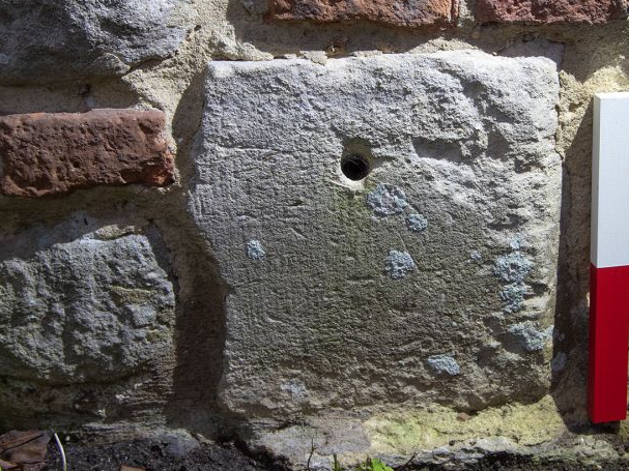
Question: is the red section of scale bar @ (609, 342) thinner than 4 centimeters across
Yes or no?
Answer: yes

